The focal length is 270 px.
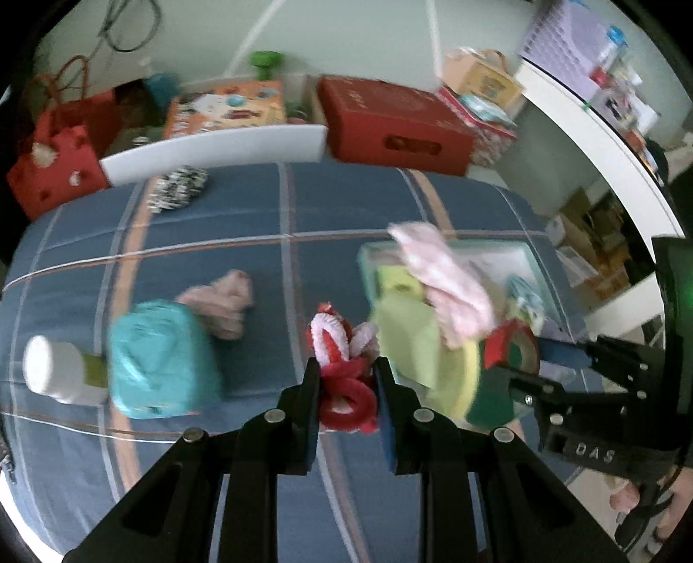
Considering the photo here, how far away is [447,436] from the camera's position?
62 mm

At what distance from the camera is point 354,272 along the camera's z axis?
307 mm

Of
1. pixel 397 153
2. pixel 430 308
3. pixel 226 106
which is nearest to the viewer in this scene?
pixel 430 308

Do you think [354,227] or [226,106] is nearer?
[354,227]

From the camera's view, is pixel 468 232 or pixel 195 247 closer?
pixel 195 247

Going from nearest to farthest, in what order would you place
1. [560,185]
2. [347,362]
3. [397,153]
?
[347,362], [397,153], [560,185]

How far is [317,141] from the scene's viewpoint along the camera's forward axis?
16.15 inches

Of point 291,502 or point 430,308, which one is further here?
point 430,308

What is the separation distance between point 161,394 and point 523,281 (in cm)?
41.9

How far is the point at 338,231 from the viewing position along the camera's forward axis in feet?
1.087

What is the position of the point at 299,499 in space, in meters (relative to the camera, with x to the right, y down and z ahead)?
(-0.043, 0.197, 0.182)

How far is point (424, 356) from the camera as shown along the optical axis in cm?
25.7

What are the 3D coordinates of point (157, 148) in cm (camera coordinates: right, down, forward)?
(-30.6, -22.3, 31.6)

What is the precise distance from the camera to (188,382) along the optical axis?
0.145 meters

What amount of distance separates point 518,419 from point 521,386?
21.5 centimetres

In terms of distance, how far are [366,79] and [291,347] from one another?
67.6cm

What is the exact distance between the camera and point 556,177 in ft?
3.402

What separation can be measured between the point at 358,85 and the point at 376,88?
48mm

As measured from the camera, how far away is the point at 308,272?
0.966 feet

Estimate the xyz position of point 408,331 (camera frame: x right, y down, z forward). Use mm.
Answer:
(62, 49, 259)

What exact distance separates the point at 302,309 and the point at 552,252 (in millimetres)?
507

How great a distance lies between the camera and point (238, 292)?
0.251 meters

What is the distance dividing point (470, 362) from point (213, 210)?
0.355m
